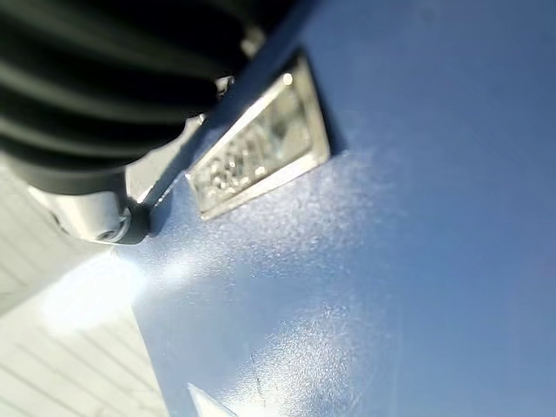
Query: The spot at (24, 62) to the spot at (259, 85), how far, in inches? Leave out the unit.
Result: 2.6
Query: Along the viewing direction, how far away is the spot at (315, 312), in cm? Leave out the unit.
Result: 7.9
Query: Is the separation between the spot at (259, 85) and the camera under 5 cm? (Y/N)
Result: N.
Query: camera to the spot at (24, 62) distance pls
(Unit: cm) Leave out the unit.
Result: 7.6
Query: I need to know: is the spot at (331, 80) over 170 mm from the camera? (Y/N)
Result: N.
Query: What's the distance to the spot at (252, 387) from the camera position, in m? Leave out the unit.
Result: 0.117
